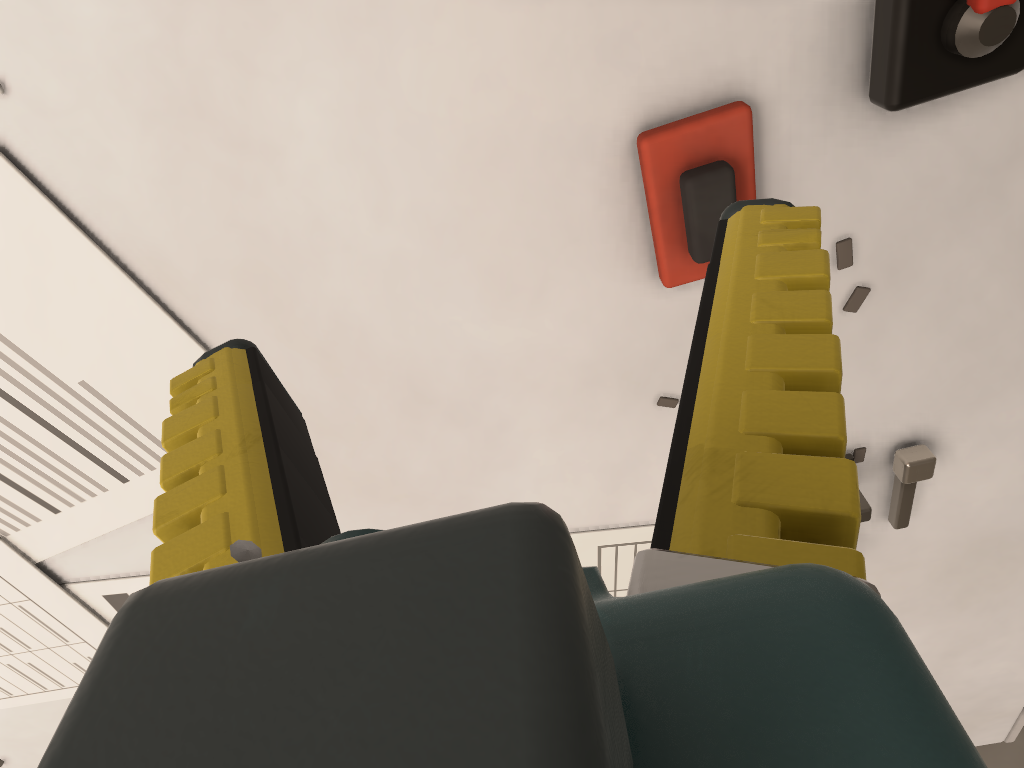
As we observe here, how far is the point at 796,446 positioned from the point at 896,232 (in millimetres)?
392

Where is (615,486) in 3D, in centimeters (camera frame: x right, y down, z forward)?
(9.2, 9.1, 52.7)

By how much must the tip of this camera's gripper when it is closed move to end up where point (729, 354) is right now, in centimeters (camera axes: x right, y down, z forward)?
(3.8, 1.0, -5.3)

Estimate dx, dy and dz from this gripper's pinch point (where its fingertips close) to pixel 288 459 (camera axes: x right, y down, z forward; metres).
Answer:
(-0.036, 0.028, -0.033)

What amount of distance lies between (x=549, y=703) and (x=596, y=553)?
582mm

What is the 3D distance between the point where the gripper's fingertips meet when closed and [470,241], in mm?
244

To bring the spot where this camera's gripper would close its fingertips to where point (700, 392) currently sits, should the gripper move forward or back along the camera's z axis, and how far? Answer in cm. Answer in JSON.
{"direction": "back", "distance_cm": 5.5}

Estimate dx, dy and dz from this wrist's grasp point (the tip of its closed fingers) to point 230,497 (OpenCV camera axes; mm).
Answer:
(-40, 33, -47)

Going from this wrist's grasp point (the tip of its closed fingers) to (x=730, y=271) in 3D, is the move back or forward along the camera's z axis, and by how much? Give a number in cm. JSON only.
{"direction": "back", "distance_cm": 3.5}

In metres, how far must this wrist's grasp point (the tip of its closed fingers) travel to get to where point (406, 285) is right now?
0.262

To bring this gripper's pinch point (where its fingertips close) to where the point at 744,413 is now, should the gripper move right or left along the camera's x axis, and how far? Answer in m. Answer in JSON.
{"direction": "right", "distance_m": 0.036}

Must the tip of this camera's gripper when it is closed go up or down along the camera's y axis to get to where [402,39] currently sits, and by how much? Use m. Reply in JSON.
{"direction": "up", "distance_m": 0.162}

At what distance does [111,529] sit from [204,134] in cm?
37.8

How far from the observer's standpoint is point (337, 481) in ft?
1.652

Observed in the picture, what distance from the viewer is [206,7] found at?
0.289 meters

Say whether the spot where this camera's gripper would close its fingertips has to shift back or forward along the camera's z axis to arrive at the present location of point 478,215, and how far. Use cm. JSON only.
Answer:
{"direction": "forward", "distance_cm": 22.1}

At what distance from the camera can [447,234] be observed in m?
0.370

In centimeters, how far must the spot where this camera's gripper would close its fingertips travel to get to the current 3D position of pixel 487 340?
28.0

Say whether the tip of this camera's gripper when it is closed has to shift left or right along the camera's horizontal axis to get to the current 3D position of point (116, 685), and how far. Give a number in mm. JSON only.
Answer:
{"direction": "left", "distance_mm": 18}

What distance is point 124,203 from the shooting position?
34.7cm
